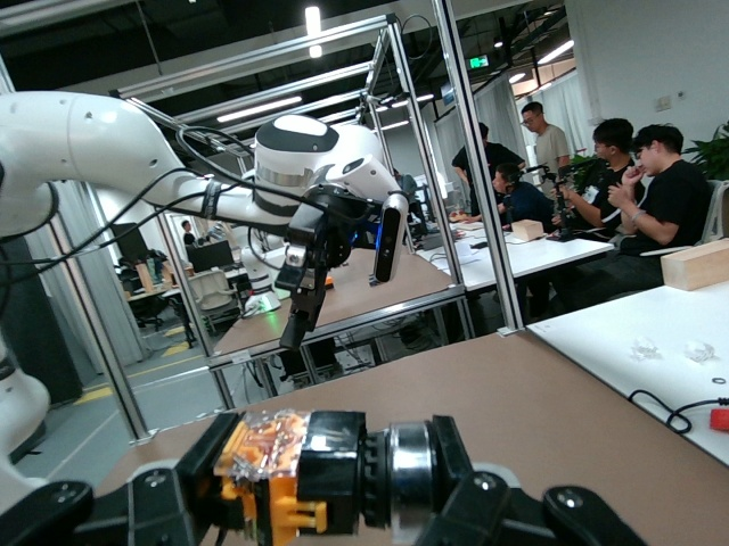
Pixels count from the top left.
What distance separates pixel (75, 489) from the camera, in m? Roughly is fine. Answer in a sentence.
From the lens, pixel (75, 489) is about 0.11 meters away.
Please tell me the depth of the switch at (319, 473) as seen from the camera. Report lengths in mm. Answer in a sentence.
The z-distance from the camera to the switch at (319, 473) is 122 millimeters.
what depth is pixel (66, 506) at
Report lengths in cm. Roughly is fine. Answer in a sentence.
Pixel (66, 506) is at a depth of 10 centimeters.
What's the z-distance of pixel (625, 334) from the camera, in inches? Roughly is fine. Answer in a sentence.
The camera is separated from pixel (625, 334) by 43 inches.
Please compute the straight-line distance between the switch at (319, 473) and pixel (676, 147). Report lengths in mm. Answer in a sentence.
Taking depth into account, the switch at (319, 473) and pixel (676, 147) are 2749 millimeters apart.
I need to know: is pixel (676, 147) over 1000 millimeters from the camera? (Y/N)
Y.
